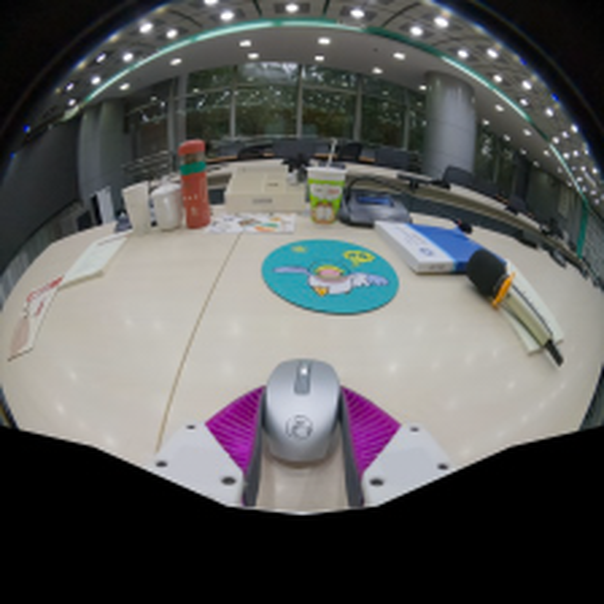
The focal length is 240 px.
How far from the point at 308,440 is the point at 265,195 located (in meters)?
0.590

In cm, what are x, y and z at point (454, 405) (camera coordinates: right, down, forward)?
(15.4, 10.6, 18.4)

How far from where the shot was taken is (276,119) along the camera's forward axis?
3827mm

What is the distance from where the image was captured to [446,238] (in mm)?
471

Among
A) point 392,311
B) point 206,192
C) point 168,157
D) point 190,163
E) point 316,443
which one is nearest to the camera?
point 316,443

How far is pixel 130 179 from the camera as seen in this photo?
3662 mm

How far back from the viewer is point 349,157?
103.11 inches

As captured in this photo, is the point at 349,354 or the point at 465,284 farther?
the point at 465,284

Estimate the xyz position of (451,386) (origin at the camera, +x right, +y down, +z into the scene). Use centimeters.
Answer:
(15.9, 9.1, 20.2)

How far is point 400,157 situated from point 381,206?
122.97 inches

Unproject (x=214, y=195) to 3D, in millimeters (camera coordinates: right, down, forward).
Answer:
(-710, -852, 1674)

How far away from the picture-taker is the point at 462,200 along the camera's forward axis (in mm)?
1532

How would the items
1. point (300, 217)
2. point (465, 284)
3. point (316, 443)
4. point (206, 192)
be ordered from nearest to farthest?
point (316, 443) < point (465, 284) < point (206, 192) < point (300, 217)

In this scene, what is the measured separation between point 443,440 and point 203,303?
323mm

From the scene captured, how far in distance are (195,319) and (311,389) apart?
196 mm

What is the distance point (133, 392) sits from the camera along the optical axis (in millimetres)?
182

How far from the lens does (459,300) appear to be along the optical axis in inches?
12.78

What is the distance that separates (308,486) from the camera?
135 mm

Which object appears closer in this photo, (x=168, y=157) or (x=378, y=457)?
(x=378, y=457)

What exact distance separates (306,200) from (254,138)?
15.670 feet

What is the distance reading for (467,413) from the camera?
0.173 metres

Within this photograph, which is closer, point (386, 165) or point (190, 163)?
point (190, 163)

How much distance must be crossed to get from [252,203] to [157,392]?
534mm
